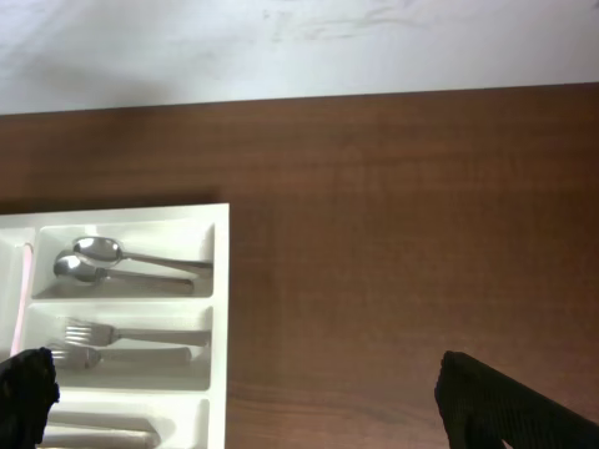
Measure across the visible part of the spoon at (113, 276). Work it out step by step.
Physical size ≈ 18.1 cm
Edges: (55, 262), (185, 294)
Size in pixels = sqrt((185 - 55)^2 + (294 - 262)^2) = 134 px
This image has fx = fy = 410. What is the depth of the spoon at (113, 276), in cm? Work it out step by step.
Distance from the camera = focal length * physical size / size in pixels = 410 * 18.1 / 134 = 55.4 cm
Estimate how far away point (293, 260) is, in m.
0.516
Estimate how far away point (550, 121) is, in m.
0.515
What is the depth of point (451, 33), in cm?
46.4
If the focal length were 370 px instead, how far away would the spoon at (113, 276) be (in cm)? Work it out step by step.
Distance from the camera = focal length * physical size / size in pixels = 370 * 18.1 / 134 = 50.0 cm
